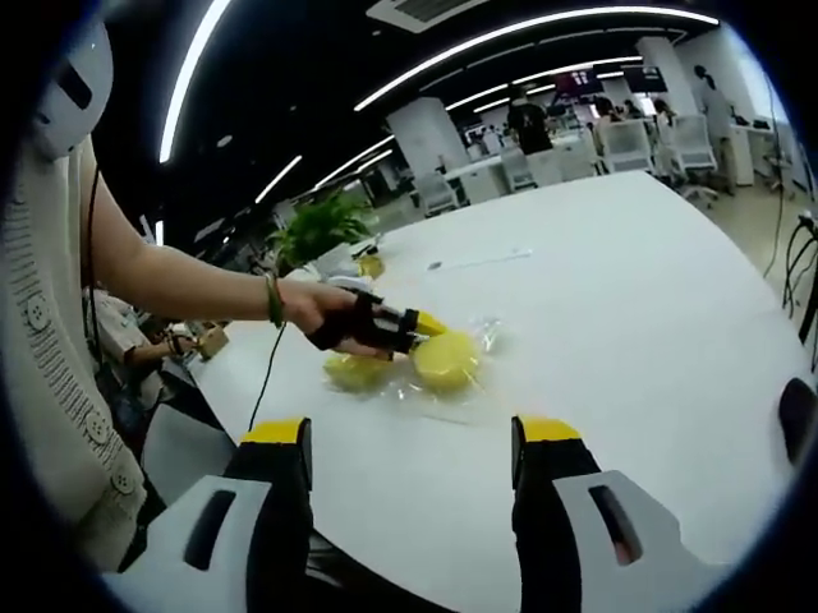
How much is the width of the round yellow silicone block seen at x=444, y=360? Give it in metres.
0.073 m
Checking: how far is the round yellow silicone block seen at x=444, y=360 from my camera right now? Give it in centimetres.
30.9 cm
